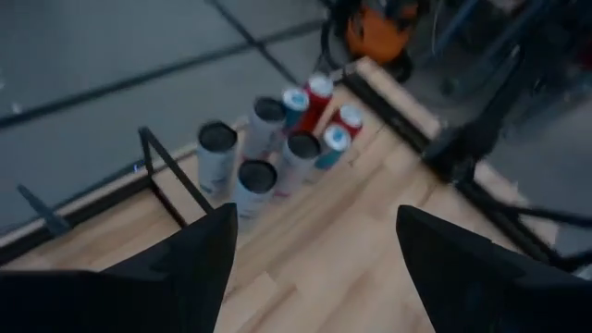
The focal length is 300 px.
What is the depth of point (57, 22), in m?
1.713
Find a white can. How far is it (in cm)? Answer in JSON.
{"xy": [268, 115], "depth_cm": 46.0}
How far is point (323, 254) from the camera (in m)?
0.585
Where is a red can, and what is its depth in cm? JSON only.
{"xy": [346, 117], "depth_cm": 56.7}
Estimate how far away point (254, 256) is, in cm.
54.1
